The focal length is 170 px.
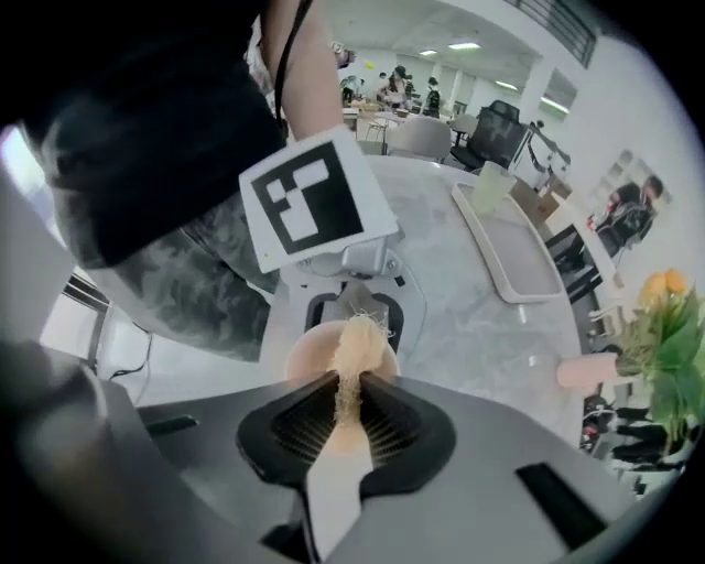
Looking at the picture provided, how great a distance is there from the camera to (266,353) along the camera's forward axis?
0.198 meters

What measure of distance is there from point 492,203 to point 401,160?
289 mm

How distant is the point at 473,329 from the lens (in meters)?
0.216

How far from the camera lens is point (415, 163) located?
0.416m

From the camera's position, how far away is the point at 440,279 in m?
0.251

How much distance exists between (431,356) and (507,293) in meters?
0.180

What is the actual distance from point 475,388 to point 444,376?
56mm

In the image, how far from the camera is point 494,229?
11.75 inches

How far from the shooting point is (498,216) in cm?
31.9

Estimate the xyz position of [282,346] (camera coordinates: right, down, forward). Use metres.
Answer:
(-0.093, 0.080, 0.204)

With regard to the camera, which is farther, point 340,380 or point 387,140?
point 387,140

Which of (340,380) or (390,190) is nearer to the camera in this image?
(340,380)

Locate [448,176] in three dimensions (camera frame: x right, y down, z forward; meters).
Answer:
(0.281, -0.320, 0.396)

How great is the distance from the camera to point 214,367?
84.9 centimetres

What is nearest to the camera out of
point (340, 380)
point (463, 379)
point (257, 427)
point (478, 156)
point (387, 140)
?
point (257, 427)

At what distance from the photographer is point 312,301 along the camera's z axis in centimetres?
14.2

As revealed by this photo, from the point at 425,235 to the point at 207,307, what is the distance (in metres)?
0.399
